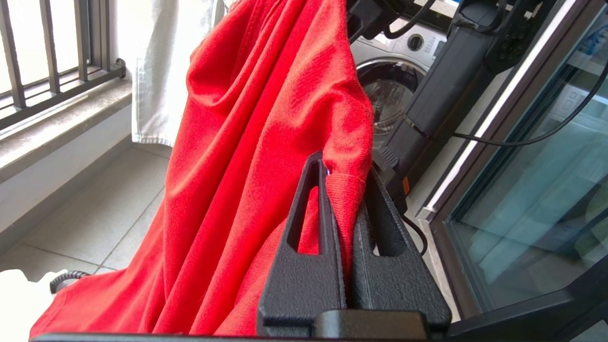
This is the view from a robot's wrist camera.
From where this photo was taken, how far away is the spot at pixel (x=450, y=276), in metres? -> 1.324 metres.
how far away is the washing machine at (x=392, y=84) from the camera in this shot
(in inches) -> 50.3 inches.
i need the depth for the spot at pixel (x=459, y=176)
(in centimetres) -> 142.9 centimetres.
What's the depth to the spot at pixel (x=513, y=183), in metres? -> 1.302 metres.
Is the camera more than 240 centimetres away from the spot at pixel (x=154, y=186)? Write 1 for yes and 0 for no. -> 0
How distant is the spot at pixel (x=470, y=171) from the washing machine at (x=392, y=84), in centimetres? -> 53.0 centimetres.
